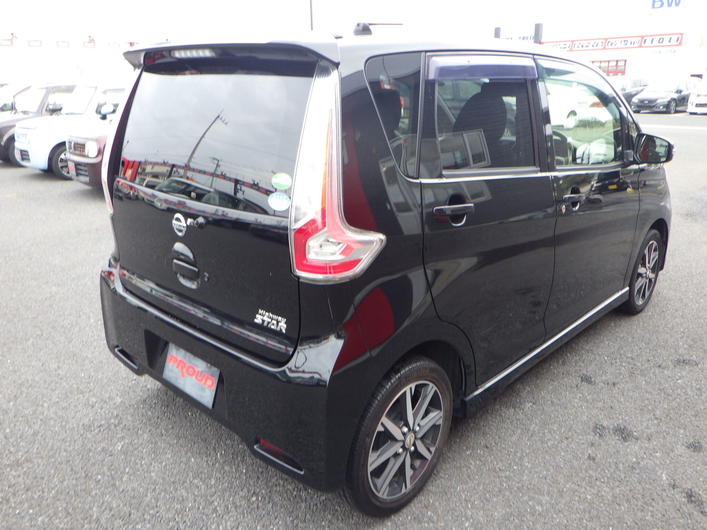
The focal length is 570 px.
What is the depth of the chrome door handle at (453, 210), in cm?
182.2
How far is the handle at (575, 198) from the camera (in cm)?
250.1
